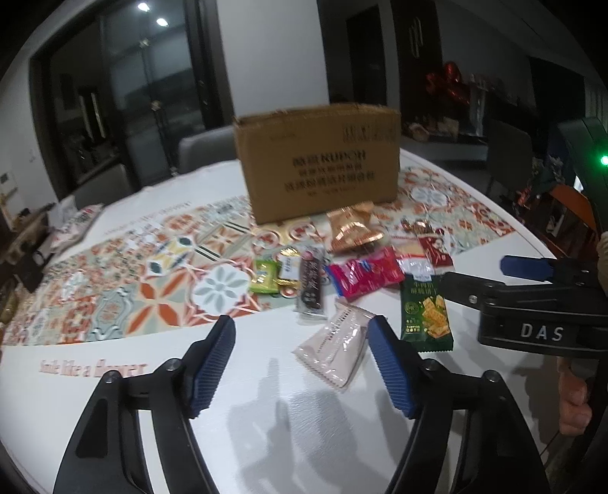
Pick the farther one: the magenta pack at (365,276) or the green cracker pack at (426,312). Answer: the magenta pack
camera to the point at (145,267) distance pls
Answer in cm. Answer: ~30.7 cm
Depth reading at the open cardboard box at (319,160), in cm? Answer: ~28.9 cm
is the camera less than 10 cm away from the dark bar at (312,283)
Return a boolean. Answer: false
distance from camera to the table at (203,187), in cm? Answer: ~52.3 cm
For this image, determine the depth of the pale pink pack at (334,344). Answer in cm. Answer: ~17.2 cm
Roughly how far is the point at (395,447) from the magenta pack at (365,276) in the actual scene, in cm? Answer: ~16.0 cm
